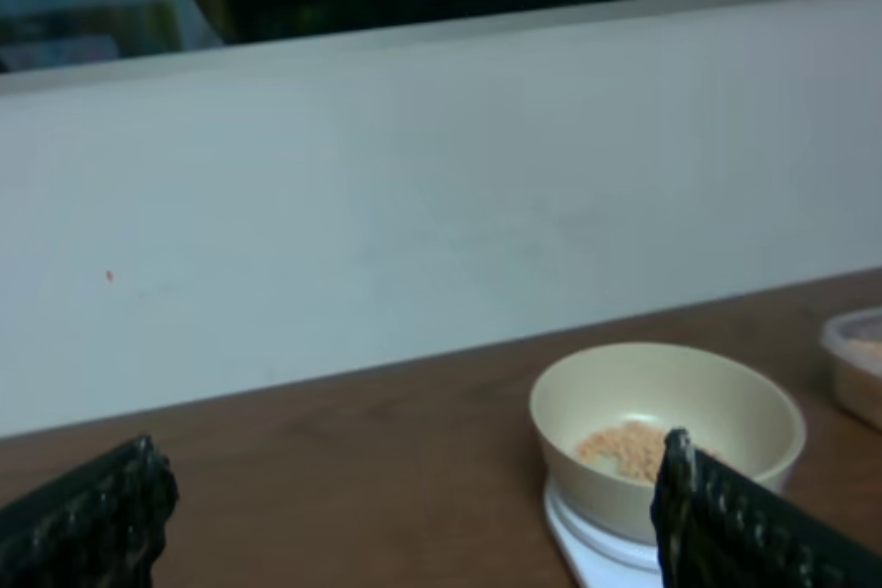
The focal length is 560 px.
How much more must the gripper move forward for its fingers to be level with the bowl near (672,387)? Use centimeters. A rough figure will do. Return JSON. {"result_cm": 29}
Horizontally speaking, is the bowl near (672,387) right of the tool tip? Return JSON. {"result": true}
